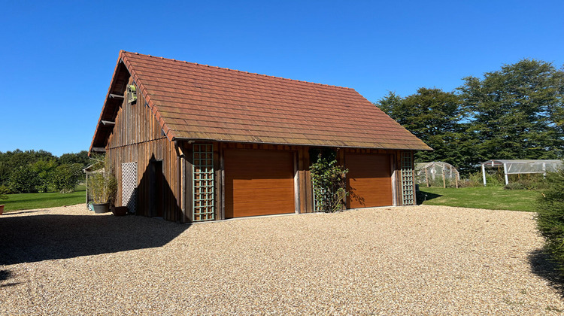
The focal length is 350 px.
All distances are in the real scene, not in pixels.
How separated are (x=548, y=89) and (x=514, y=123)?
455cm

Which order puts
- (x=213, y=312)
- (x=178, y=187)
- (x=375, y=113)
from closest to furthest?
(x=213, y=312) < (x=178, y=187) < (x=375, y=113)

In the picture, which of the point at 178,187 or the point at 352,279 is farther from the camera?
the point at 178,187

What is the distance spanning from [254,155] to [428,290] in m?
7.89

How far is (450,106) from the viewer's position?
3941cm

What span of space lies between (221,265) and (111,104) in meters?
11.7

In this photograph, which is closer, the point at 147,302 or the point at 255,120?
the point at 147,302

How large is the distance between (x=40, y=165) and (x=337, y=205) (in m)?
32.4

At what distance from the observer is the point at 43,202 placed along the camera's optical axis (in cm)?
1869

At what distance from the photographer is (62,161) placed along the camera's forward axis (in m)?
56.3

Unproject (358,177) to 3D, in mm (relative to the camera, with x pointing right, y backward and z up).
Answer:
(3031, -13898, -762)

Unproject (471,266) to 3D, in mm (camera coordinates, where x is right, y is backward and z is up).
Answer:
(3008, -5543, -1721)

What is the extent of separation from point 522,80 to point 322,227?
39320mm

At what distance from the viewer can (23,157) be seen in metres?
47.8

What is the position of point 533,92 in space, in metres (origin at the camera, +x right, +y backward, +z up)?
(25.72, -35.78, 6.73)

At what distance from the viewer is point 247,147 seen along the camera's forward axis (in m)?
11.3

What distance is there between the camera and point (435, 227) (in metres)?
9.33

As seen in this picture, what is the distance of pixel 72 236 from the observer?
27.6 ft

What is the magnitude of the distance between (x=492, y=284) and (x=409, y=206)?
33.8ft

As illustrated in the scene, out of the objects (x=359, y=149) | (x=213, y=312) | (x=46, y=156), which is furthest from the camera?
(x=46, y=156)

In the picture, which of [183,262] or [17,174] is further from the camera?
[17,174]

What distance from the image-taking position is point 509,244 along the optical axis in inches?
279

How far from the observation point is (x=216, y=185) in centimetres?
1058
